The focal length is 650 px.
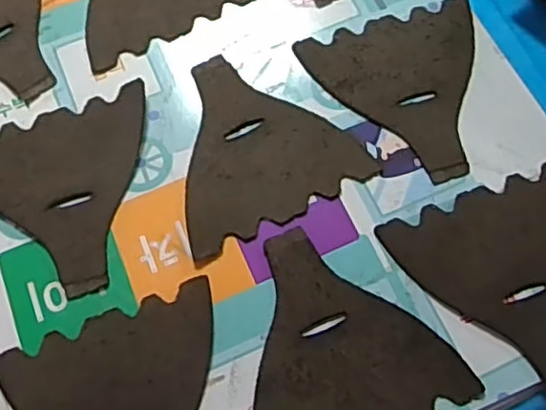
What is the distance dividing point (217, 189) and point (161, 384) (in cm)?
12.4

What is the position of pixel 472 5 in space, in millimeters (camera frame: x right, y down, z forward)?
(149, -149, 480)

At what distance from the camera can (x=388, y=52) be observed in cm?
46.1

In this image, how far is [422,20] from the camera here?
470 mm

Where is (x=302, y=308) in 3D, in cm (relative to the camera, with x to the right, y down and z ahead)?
(1.8, 6.2, 39.8)

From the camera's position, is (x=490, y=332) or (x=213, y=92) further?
(x=213, y=92)

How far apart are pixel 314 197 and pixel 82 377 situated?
0.583ft

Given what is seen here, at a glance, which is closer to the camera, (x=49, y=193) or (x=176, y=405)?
(x=176, y=405)

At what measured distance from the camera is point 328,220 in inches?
16.52

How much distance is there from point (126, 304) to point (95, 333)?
24 mm

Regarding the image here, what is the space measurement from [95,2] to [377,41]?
21.2 cm

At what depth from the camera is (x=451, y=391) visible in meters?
0.38

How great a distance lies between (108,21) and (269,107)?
0.461ft

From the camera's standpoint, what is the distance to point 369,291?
401 millimetres

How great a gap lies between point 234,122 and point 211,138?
0.02 metres

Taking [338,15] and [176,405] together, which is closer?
[176,405]

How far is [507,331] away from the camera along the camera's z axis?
392mm

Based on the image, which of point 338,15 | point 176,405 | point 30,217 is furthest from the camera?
point 338,15

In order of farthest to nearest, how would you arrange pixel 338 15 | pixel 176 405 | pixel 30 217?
pixel 338 15 > pixel 30 217 > pixel 176 405

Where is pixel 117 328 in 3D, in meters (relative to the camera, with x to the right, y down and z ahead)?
(-0.093, 0.074, 0.398)

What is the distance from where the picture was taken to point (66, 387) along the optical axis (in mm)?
386

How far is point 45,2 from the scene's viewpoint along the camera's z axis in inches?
19.01

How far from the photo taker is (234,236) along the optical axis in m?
0.42
